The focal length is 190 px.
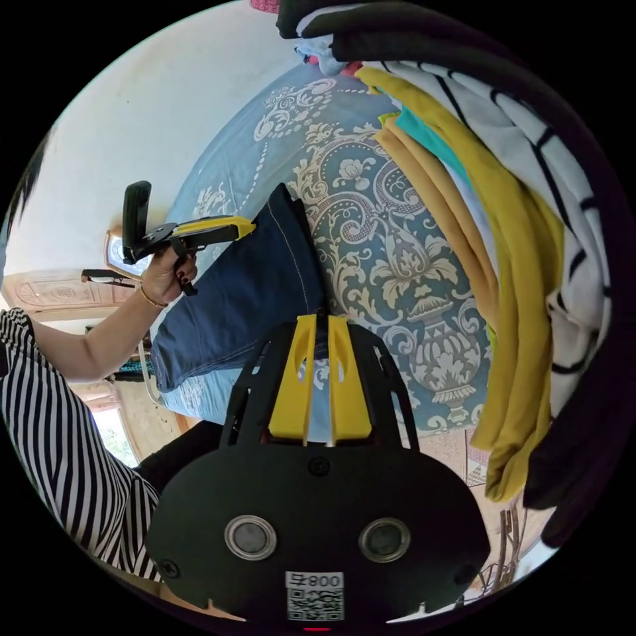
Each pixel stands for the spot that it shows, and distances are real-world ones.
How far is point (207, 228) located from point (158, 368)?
2.235 feet

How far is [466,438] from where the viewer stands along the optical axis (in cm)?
45.0

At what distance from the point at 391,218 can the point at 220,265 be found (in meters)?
0.254

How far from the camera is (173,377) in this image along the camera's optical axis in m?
0.471

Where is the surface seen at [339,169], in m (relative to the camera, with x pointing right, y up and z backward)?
(0.021, 0.165, -0.157)

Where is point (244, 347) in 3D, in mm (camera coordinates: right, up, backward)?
(-105, -31, -247)

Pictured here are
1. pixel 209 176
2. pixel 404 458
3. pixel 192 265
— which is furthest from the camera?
pixel 209 176

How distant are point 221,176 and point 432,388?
50.3 cm

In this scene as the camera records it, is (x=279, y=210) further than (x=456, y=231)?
Yes

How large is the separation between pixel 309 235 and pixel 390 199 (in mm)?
86

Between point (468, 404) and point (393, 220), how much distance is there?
6.44 inches

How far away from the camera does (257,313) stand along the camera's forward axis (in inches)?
8.88

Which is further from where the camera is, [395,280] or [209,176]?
[209,176]

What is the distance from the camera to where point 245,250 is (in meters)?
0.232

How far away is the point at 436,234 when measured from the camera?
12.1 cm

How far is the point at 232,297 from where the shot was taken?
25.3 cm

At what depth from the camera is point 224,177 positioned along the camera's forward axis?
288 mm

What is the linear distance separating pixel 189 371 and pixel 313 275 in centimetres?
40.3

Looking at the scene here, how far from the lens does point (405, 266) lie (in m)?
0.137

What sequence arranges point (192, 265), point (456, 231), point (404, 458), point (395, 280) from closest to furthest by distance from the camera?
point (404, 458)
point (456, 231)
point (395, 280)
point (192, 265)

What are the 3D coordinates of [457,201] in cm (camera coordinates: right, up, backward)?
(9.6, 8.7, -9.2)

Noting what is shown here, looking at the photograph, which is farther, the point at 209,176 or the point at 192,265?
the point at 209,176

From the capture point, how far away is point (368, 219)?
0.150 m
